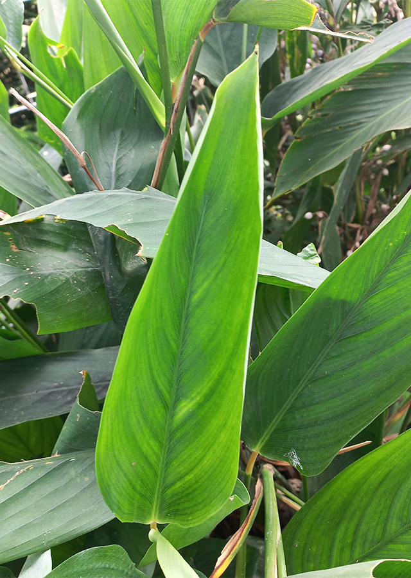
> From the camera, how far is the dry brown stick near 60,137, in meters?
0.427
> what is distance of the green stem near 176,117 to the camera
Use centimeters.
42.0
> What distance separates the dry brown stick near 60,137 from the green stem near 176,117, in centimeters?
10.4
